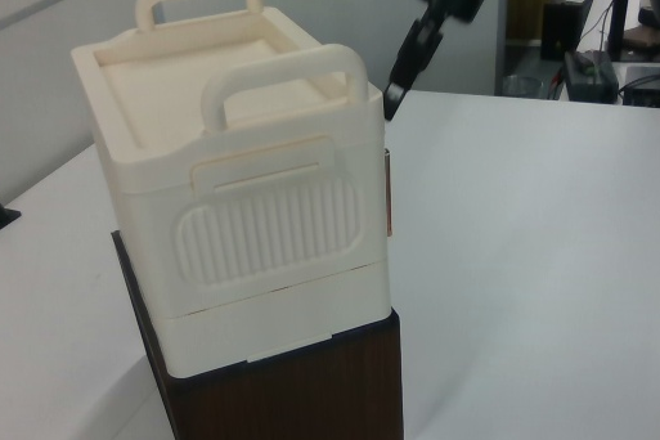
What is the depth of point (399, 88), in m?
0.864
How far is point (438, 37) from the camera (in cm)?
84.1
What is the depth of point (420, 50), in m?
0.811
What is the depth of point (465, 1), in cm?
81.7
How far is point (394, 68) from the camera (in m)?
0.840
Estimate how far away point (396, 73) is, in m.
0.847
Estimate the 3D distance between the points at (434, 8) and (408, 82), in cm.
8.3
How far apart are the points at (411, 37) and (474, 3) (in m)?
0.082
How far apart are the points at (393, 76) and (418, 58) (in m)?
0.050
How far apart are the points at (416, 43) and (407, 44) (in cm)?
1.0
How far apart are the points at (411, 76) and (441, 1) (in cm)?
8.0
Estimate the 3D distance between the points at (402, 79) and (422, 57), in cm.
4.1
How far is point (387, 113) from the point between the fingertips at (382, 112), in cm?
1.0
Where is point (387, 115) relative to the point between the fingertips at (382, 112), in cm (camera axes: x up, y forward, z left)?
-0.5, -0.7, -0.6
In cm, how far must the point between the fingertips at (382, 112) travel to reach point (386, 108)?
1.5
